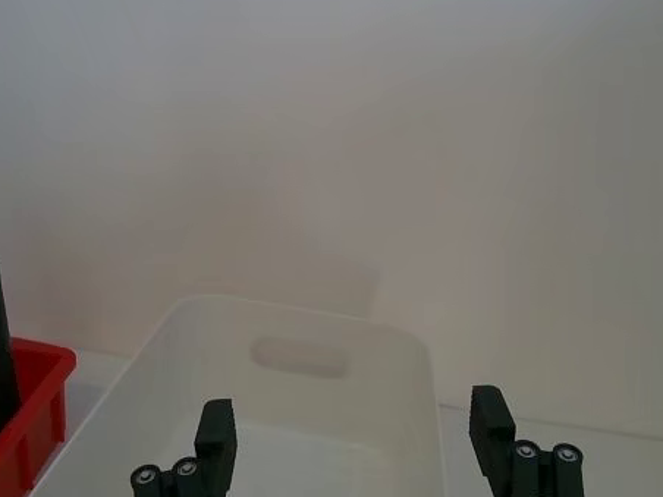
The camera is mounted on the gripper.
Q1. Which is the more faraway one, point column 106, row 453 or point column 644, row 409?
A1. Point column 644, row 409.

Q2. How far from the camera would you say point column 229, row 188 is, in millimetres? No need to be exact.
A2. ~468 mm.

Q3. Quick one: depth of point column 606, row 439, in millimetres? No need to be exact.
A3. ~511 mm.

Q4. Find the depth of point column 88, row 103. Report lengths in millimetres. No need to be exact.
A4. ~451 mm.

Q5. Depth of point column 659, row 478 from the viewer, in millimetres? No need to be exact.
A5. ~470 mm.

